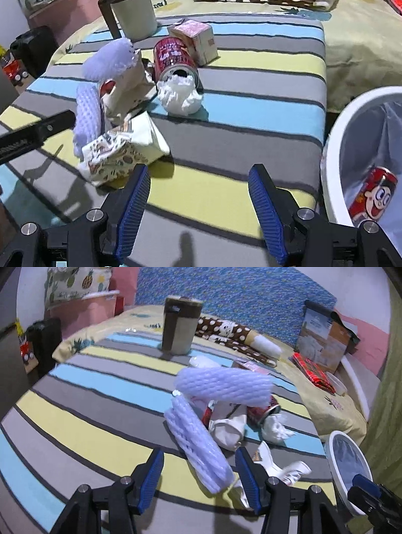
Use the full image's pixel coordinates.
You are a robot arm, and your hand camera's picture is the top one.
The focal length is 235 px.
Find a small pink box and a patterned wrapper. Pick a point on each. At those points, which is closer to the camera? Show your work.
Small pink box: pixel (195, 39), depth ≈ 30.1 cm
Patterned wrapper: pixel (116, 152), depth ≈ 18.6 cm
Depths: 18.6 < 30.1
Closer: patterned wrapper
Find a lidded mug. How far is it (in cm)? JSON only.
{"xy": [130, 9], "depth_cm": 41.2}
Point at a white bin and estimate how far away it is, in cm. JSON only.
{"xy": [391, 95], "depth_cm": 20.2}
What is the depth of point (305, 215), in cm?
7.4
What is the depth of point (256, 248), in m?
0.142
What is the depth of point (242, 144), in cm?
21.4
